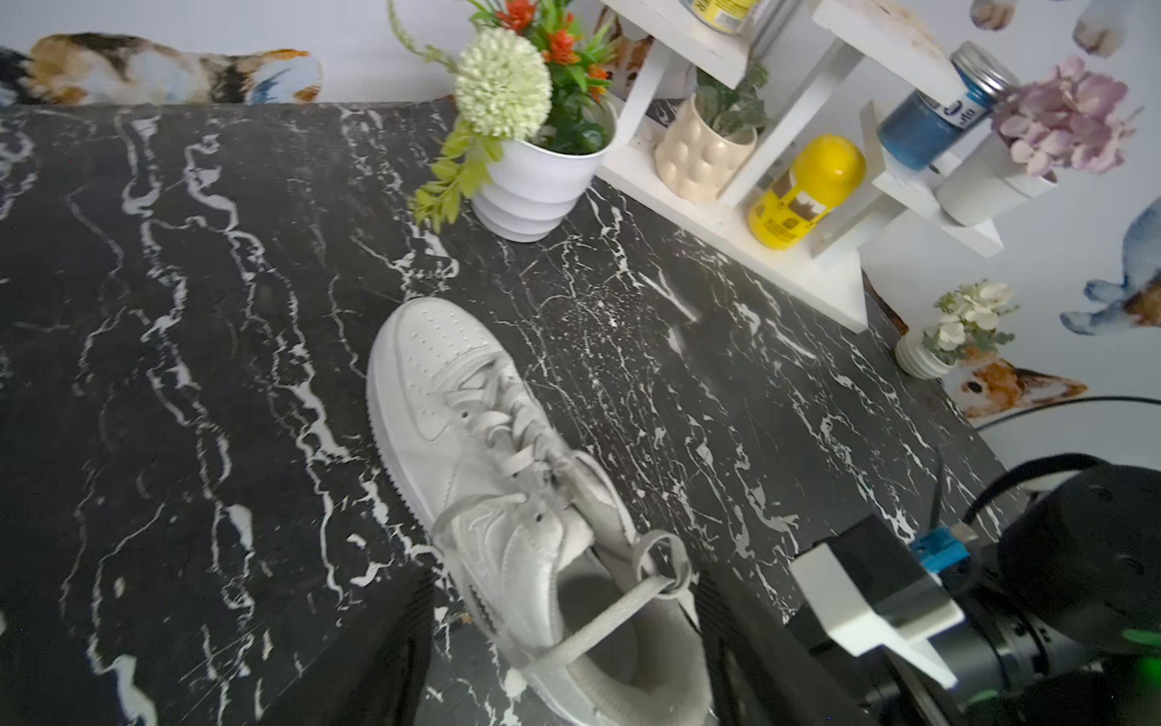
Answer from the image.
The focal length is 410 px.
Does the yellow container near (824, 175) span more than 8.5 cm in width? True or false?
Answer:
False.
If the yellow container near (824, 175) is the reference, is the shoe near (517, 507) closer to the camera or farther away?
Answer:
Closer.
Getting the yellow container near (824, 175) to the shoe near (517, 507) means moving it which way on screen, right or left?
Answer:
Left.
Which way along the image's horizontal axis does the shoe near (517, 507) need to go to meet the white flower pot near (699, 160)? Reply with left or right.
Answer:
Right.
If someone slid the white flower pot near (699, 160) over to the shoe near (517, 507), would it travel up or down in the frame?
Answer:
Down.
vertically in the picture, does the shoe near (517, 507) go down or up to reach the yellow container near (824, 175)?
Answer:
Up.
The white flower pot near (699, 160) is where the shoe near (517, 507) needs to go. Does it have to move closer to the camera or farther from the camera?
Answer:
Farther.
